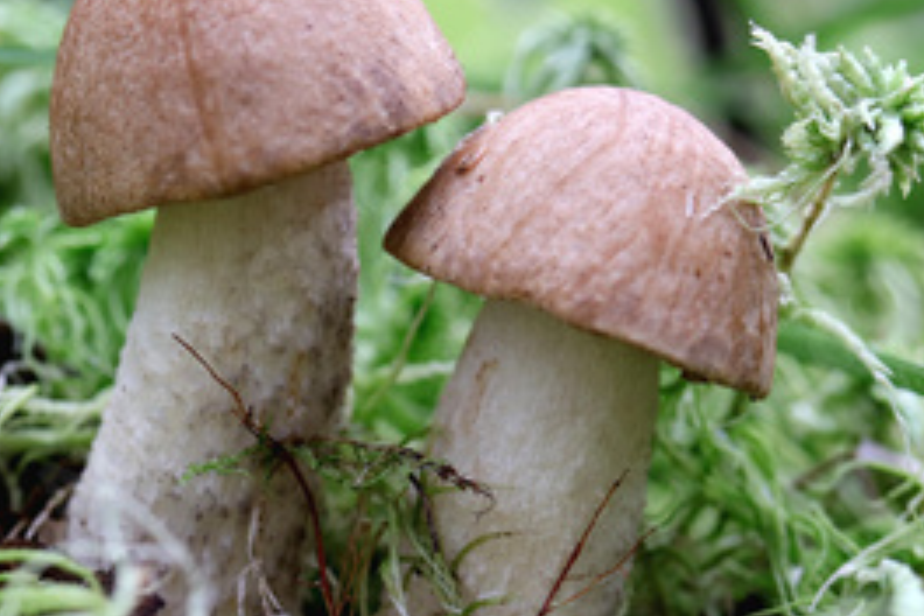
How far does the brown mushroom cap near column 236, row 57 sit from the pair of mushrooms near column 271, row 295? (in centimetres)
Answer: Approx. 2.8 cm
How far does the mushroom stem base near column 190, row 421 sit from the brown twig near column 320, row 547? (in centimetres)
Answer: Approx. 1.8 cm
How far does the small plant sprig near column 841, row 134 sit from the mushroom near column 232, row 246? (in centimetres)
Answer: Approx. 5.6 cm
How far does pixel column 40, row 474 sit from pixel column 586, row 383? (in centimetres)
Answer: Approx. 6.1 cm
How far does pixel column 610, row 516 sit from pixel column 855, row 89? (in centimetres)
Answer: Approx. 4.6 cm
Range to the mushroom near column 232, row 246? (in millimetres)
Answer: Approx. 169 mm
